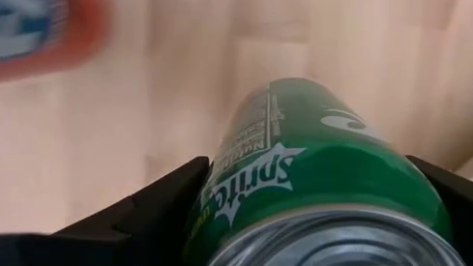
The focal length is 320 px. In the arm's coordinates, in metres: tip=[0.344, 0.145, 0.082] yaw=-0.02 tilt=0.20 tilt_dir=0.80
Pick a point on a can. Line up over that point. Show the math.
Can: pixel (325, 184)
Going straight down, the gripper lands at: (309, 168)
Offset right in the image ≈ -0.008 m, after correcting for the viewing angle (in raw pixels, the point is right of the landing spot)
Offset up in the image ≈ 0.016 m, after correcting for the viewing angle (in raw pixels, the point is below the landing spot)
Image right, in the arm's axes = (cos(yaw), sin(yaw)) = (cos(-0.02), sin(-0.02)) = (1.000, -0.020)
Image up, in the arm's axes = (-sin(yaw), cos(yaw)) = (0.020, 1.000)
Move = offset right * image right + offset up * image up = -0.008 * (1.000, -0.020) + 0.016 * (0.020, 1.000) = (-0.008, 0.016) m
New position = tip + move = (0.344, 0.145) + (-0.008, 0.016) = (0.336, 0.161) m
Distance to move = sqrt((-0.008)^2 + 0.016^2) = 0.018 m
Lined up before the move (within 0.02 m)? 0.018 < 0.02, so yes
